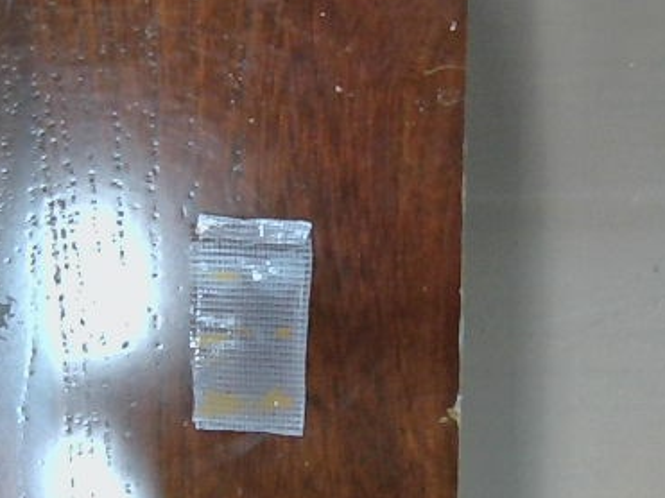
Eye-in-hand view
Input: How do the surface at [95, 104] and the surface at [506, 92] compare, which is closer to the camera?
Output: surface at [95, 104]
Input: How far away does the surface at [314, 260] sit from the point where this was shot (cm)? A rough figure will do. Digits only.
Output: 23
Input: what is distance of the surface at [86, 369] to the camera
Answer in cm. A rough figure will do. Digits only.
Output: 23
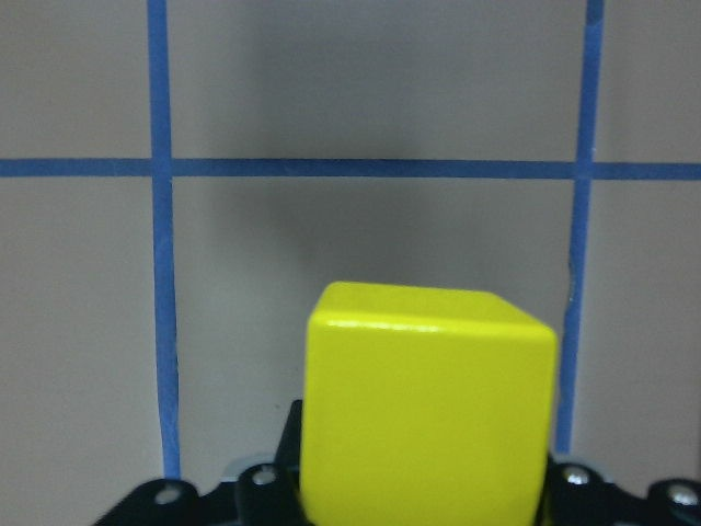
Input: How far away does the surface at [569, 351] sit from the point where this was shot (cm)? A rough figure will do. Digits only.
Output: 31
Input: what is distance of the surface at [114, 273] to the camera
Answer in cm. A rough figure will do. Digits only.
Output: 30
